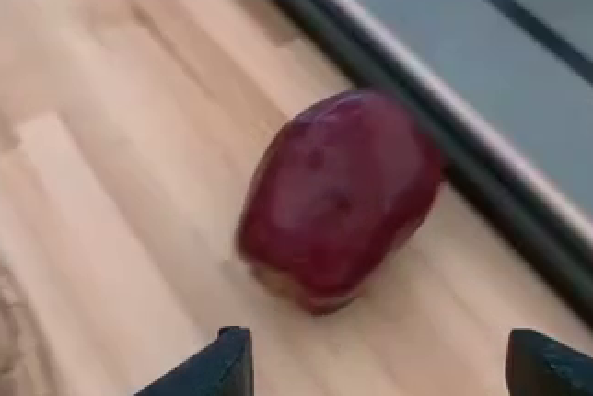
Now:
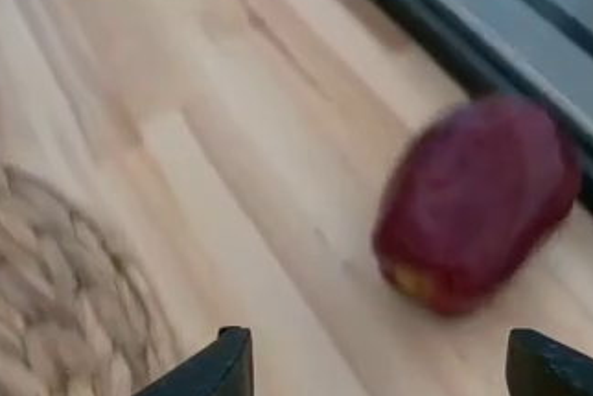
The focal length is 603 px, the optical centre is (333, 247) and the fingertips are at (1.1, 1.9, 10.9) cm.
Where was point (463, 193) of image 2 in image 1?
[320, 190]
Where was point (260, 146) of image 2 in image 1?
[140, 145]
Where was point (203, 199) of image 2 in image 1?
[79, 203]
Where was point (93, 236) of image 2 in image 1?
out of view
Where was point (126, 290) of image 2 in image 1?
out of view
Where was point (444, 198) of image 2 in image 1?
[302, 195]
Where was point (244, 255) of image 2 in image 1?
[119, 259]
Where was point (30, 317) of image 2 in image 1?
out of view
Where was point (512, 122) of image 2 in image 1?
[366, 119]
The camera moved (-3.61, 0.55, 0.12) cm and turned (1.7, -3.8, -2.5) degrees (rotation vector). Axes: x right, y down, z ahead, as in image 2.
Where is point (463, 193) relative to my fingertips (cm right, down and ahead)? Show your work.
Same point in image 1: (320, 190)
Lens distortion: small
Without the rotation = (320, 190) rotated by (-1.7, 3.8, 2.5) degrees = (362, 208)
Parallax in x = 362 - 463 = -101 px
Pixels from centre = 362 - 333 = 29 px
Depth = (focal length * move right - pixels from centre * move ahead) / parallax = (603 * (-3.61) - 29 * 0.12) / (-101) = (-2176.83 - 3.48) / (-101) = -2180.31 / (-101) = 21.6 cm
Right of the camera = (x - centre x) * depth / focal length = (463 - 333) * 21.6 / 603 = 4.7 cm
Down from the camera = (y - centre y) * depth / focal length = (193 - 247) * 21.6 / 603 = -1.9 cm
From the fingertips = (right, down, depth) - fingertips = (4.7, -1.9, 21.6) - (1.1, 1.9, 10.9) = (3.6, -3.8, 10.7) cm
Between the fingers? no
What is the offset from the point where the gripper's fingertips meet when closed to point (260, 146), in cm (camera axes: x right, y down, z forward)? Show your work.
Same point in image 1: (140, 145)
Lens distortion: small
Without the rotation = (140, 145) rotated by (-1.7, 3.8, 2.5) degrees = (188, 158)
Parallax in x = 188 - 260 = -72 px
Pixels from centre = 188 - 333 = -145 px
Depth = (focal length * move right - pixels from centre * move ahead) / parallax = (603 * (-3.61) - (-145) * 0.12) / (-72) = (-2176.83 - (-17.4)) / (-72) = -2159.43 / (-72) = 30.0 cm
Right of the camera = (x - centre x) * depth / focal length = (260 - 333) * 30.0 / 603 = -3.6 cm
Down from the camera = (y - centre y) * depth / focal length = (146 - 247) * 30.0 / 603 = -5.0 cm
From the fingertips = (right, down, depth) - fingertips = (-3.6, -5.0, 30.0) - (1.1, 1.9, 10.9) = (-4.7, -6.9, 19.1) cm
Between the fingers? no
